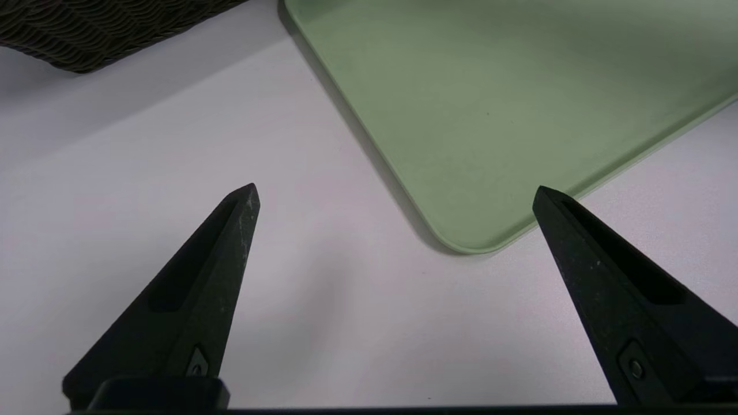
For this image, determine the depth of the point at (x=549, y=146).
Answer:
27.2 cm.
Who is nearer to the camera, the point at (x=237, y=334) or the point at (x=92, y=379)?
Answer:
The point at (x=92, y=379).
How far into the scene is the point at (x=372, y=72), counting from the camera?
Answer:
28.7 cm.
